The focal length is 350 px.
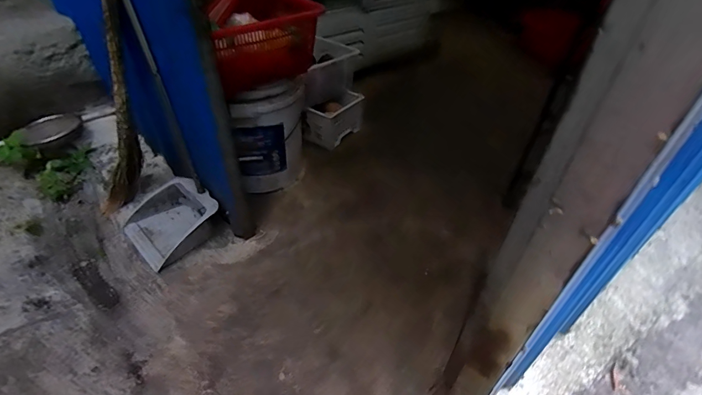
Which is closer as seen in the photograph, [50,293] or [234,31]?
[234,31]

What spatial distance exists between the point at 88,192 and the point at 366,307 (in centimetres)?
116.9

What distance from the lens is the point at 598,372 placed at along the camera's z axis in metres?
0.877

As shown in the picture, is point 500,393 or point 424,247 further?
point 424,247

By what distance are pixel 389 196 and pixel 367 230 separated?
0.185 m

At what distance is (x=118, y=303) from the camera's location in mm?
1022

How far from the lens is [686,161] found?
2.623ft

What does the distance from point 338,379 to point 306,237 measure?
1.531ft

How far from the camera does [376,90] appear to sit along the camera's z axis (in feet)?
7.579

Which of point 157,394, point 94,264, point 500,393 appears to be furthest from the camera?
point 94,264

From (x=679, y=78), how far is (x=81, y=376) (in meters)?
1.187

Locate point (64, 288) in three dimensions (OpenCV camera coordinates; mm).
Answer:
(-831, 266, 1048)

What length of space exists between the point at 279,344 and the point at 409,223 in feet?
1.961

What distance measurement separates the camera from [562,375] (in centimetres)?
83.1

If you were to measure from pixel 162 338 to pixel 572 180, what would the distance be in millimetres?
998

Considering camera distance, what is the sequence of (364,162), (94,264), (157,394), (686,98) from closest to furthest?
(686,98), (157,394), (94,264), (364,162)

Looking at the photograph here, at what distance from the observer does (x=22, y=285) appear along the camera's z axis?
3.380 feet

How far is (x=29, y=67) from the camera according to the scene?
150.5cm

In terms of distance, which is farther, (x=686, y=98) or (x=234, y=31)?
(x=234, y=31)

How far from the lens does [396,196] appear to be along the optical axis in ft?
4.257

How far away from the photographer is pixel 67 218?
1261 mm

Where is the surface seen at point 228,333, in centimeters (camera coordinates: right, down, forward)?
(-31.7, 35.2, 91.5)

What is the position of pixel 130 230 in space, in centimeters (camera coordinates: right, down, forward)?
(-70.9, 10.9, 116.1)
